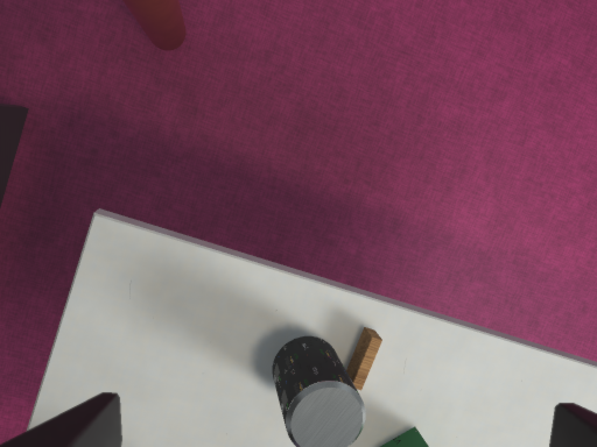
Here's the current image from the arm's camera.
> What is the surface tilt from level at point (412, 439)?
90°
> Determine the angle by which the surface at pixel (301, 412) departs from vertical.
89°
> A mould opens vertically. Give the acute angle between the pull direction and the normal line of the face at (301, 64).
0°
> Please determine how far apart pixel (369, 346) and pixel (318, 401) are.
4.3 in
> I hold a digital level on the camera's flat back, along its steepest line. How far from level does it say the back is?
14°
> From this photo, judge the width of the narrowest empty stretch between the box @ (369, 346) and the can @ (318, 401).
0.4 in
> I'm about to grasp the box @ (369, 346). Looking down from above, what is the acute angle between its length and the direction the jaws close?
70°
